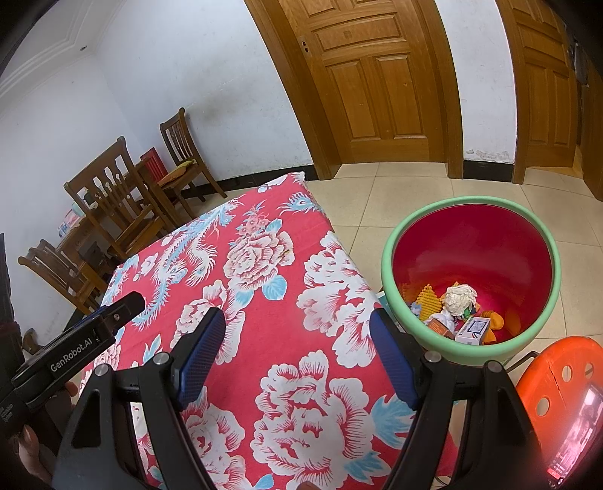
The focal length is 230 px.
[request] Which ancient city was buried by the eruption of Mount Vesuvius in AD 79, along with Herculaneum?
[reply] Pompeii was buried by that eruption.
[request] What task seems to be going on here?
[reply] Perhaps moving small items into or out of a tub
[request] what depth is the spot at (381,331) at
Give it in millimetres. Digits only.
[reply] 99
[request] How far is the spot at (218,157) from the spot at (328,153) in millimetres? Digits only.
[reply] 966
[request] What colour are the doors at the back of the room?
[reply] Brown
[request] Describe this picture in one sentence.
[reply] Two dark gripper fingers reach over a table with a floral cloth, beside a round tub holding a few small items, in a tiled room with wooden chairs and doors.
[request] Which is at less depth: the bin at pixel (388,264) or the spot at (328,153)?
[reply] bin at pixel (388,264)
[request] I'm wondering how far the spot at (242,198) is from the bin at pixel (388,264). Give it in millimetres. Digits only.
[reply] 353
